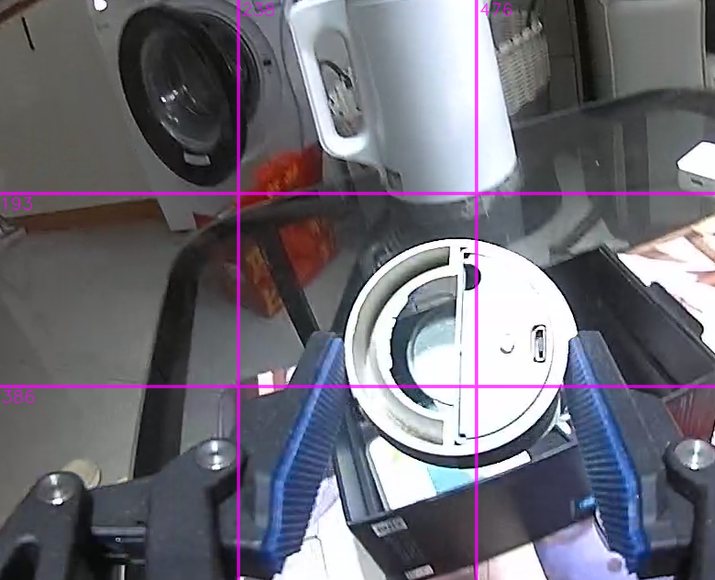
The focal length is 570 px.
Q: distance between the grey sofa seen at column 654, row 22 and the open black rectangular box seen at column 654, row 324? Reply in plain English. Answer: Between the grey sofa seen at column 654, row 22 and the open black rectangular box seen at column 654, row 324, the distance is 75.1 cm.
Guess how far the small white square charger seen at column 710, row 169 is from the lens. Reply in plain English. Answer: From where the picture was taken, the small white square charger seen at column 710, row 169 is about 41.1 cm away.
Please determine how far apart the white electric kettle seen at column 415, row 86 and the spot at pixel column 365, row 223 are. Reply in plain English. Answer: A string stretched from the white electric kettle seen at column 415, row 86 to the spot at pixel column 365, row 223 would measure 14.3 cm.
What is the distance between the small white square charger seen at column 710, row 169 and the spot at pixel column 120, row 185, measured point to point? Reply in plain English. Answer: Measured in 3D, the distance from the small white square charger seen at column 710, row 169 to the spot at pixel column 120, row 185 is 178.4 cm.
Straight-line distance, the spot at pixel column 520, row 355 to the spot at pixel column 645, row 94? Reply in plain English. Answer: The distance separating the spot at pixel column 520, row 355 and the spot at pixel column 645, row 94 is roughly 66.3 cm.
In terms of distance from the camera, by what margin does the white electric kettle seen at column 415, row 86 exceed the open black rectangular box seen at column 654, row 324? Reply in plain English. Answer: The additional distance from the camera to the white electric kettle seen at column 415, row 86, beyond the open black rectangular box seen at column 654, row 324, is 22.2 cm.
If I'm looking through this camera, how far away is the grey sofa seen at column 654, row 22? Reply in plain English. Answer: The distance between the camera and the grey sofa seen at column 654, row 22 comes out to 75.5 cm.
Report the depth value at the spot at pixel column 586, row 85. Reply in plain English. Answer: Measured from the camera, the spot at pixel column 586, row 85 is 122.7 cm away.
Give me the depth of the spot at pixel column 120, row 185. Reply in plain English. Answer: The distance between the lens and the spot at pixel column 120, row 185 is 178.0 cm.
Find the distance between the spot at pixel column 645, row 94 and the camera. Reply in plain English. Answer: Along the camera's viewing axis, the spot at pixel column 645, row 94 is 62.3 cm out.
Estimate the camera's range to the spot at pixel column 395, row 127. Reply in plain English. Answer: From the viewpoint of this photo, the spot at pixel column 395, row 127 is 51.6 cm away.
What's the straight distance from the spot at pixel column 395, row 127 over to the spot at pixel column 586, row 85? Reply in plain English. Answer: The actual distance between the spot at pixel column 395, row 127 and the spot at pixel column 586, row 85 is close to 94.4 cm.
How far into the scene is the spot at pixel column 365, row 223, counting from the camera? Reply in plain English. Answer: Along the camera's viewing axis, the spot at pixel column 365, row 223 is 55.3 cm out.
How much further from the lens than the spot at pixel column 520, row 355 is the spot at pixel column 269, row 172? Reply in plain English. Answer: With the spot at pixel column 520, row 355 set to zero depth, the spot at pixel column 269, row 172 sits at 95.7 cm.
